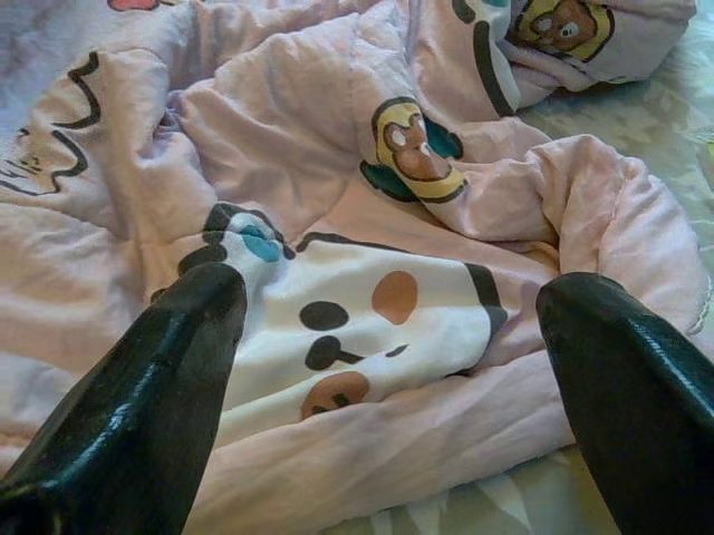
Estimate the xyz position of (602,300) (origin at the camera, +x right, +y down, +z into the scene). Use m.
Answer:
(0.043, 0.007, 0.081)

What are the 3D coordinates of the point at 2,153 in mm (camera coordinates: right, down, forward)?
(-189, -56, 238)

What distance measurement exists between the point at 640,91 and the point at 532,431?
36.9cm

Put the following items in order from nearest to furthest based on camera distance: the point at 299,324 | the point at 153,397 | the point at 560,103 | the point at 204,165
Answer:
the point at 153,397 < the point at 299,324 < the point at 204,165 < the point at 560,103

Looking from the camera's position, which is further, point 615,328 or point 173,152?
point 173,152

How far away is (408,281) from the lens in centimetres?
24.4

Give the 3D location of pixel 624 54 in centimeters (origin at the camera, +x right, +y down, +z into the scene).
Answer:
(21.0, -16.6, 36.4)

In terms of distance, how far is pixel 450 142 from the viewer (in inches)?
11.82

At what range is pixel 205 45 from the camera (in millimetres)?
292

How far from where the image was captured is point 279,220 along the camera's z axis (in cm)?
26.3

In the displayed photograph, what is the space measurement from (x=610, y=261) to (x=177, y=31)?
28.0 centimetres

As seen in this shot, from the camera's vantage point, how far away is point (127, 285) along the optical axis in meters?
0.216

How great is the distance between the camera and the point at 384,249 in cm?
26.4

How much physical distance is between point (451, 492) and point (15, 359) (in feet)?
0.629

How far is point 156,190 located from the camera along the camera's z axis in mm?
226

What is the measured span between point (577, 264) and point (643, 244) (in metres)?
0.031

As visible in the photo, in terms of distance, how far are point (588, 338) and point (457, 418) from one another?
13.5 cm

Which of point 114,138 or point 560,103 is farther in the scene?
point 560,103

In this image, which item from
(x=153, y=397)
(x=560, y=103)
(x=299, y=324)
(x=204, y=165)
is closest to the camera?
(x=153, y=397)

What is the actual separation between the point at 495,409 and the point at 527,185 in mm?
128

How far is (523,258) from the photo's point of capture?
25.8 centimetres

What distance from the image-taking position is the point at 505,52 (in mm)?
345

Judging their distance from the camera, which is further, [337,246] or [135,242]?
[337,246]
